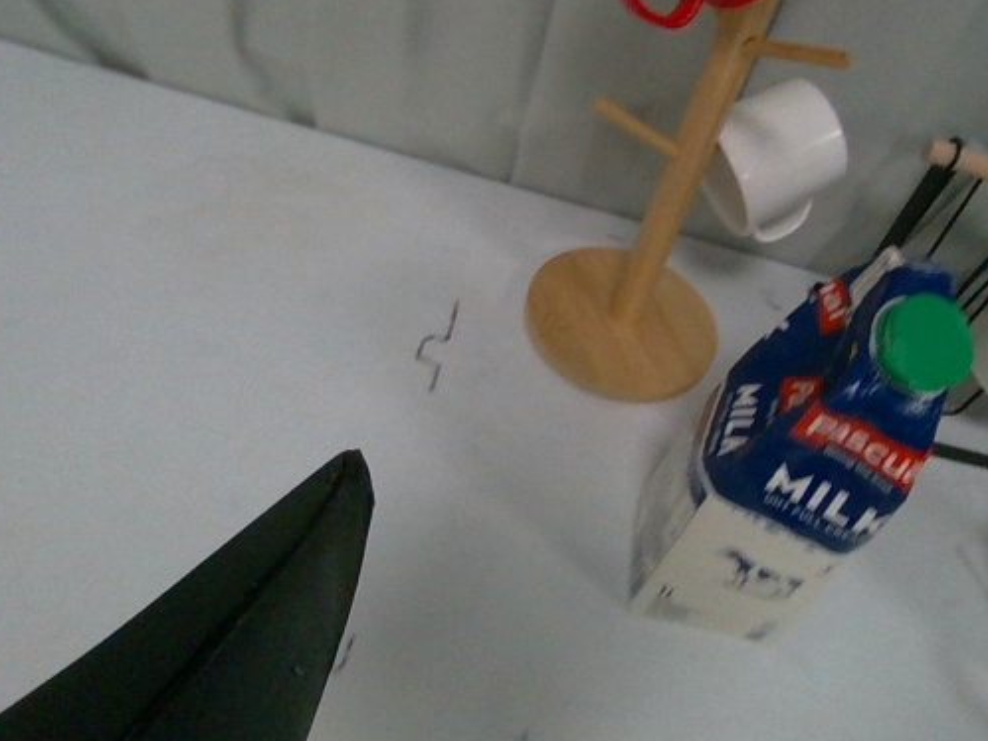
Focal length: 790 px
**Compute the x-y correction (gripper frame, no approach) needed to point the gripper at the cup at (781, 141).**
8.3 cm right / 7.0 cm down

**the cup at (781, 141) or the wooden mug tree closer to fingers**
The cup

